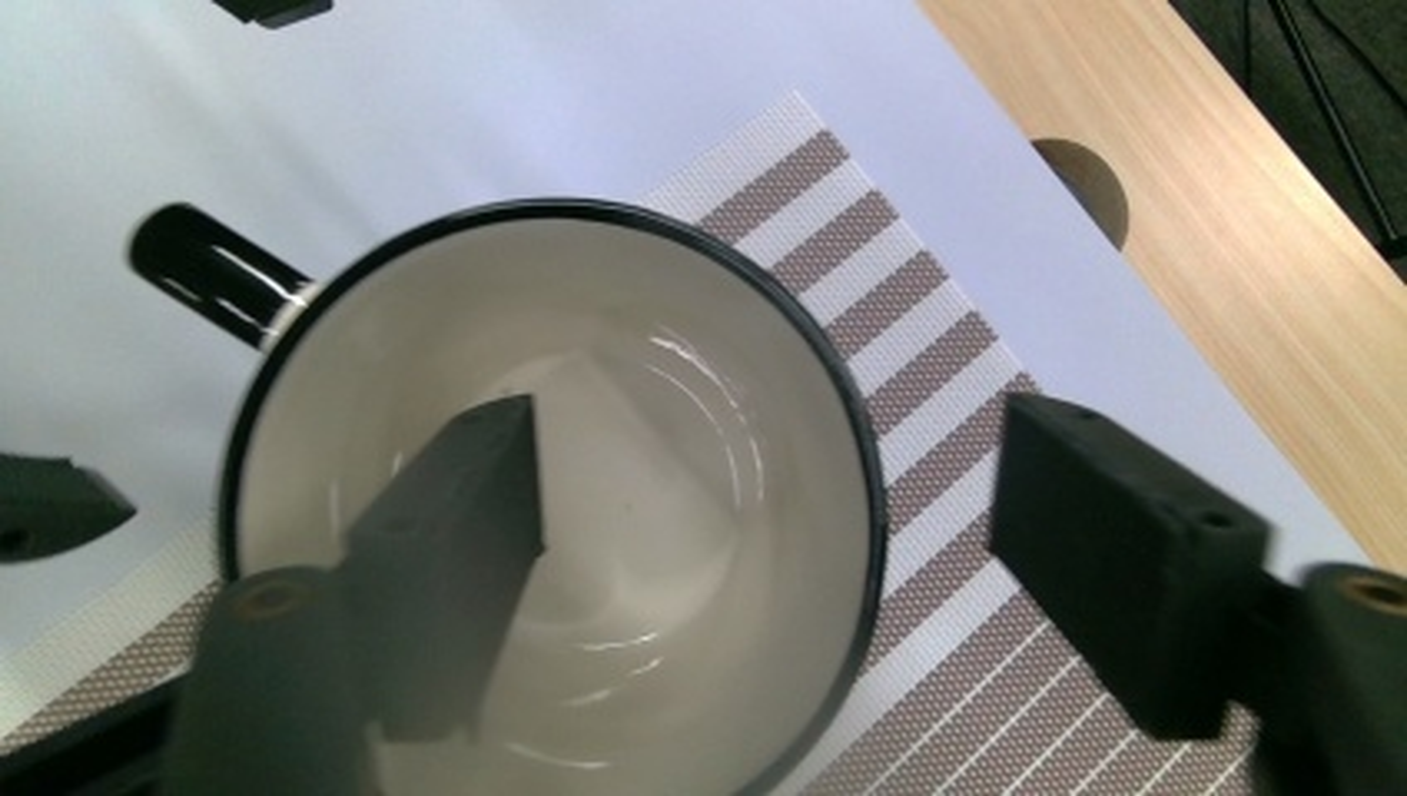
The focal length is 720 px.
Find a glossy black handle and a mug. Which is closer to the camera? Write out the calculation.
Glossy black handle: at (194, 257), depth ≈ 10.9 cm
Mug: at (681, 655), depth ≈ 18.2 cm
Compare the depths: 10.9 < 18.2
Closer: glossy black handle
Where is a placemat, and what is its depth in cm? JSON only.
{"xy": [980, 714], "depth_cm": 19.4}
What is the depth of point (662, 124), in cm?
20.6
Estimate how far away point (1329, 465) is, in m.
0.237
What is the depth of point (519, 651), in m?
0.178
